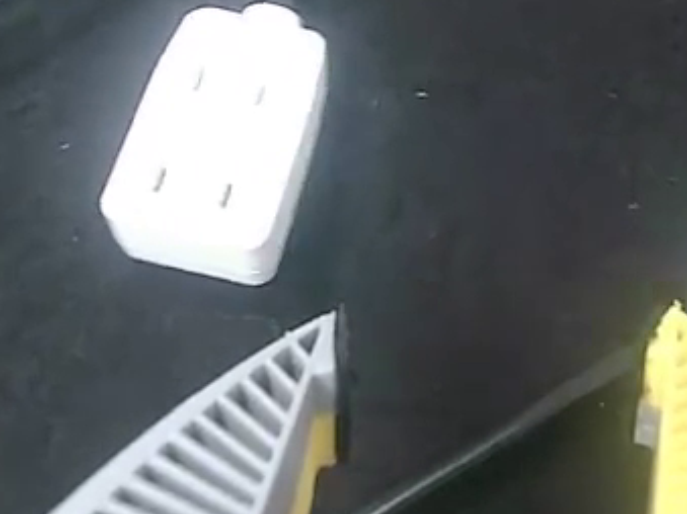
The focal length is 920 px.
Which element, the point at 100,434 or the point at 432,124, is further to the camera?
the point at 432,124

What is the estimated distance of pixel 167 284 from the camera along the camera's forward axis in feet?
0.582

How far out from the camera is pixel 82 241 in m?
0.181

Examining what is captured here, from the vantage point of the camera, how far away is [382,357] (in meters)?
0.172

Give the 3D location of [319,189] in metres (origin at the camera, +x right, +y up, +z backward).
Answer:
(-0.005, 0.014, -0.184)

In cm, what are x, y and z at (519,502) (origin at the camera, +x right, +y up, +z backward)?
(3.1, -4.3, -16.3)

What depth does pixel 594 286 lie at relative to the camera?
6.96 inches

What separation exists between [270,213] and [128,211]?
24 mm

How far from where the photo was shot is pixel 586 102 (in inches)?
7.55

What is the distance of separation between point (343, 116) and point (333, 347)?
0.076 metres

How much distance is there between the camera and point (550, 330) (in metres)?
0.174

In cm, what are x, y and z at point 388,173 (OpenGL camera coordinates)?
(0.9, 1.7, -18.6)

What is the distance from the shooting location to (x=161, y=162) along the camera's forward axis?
0.164 m

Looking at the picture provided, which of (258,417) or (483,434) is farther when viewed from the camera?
(483,434)

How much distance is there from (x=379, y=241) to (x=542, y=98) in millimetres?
48

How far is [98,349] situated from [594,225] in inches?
3.83

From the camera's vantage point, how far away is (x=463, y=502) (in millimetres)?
163

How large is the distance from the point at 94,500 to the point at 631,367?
0.354 ft

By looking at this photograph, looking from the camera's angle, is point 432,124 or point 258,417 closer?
point 258,417

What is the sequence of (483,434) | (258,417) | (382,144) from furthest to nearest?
(382,144), (483,434), (258,417)

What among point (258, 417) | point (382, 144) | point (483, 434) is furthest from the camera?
point (382, 144)

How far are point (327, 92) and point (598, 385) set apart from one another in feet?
0.265

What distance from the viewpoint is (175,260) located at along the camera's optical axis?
6.67 inches
